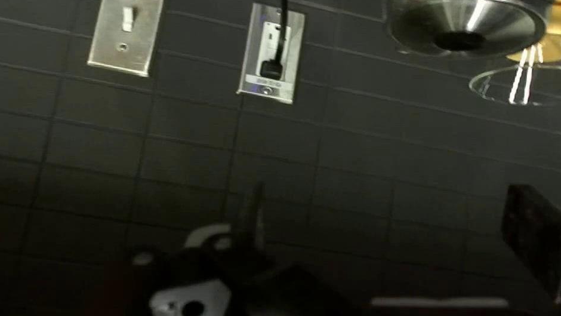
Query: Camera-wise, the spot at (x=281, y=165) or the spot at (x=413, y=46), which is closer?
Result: The spot at (x=413, y=46).
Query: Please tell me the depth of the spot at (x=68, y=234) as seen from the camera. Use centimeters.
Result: 46.7 cm.
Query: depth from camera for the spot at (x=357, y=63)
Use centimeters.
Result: 53.7 cm.
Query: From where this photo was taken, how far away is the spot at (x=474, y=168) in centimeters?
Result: 56.9 cm.
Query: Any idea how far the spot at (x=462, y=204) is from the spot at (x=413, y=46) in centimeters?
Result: 28.8 cm.
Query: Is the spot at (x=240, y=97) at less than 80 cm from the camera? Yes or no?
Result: Yes.
